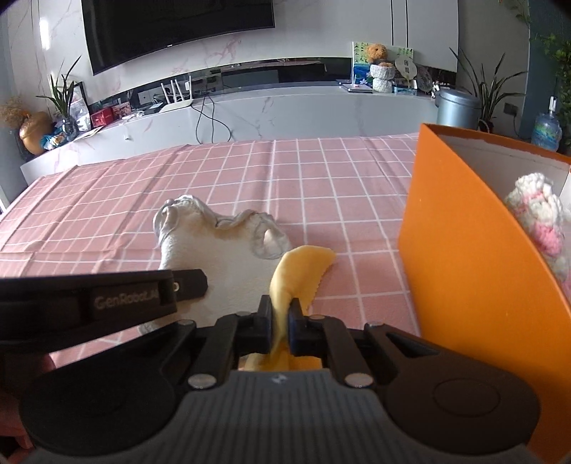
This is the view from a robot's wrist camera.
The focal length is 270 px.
Is a white marble TV bench in the frame?
Yes
I'd like the distance from the camera to the orange box near column 464, row 257. [centimetres]
11.6
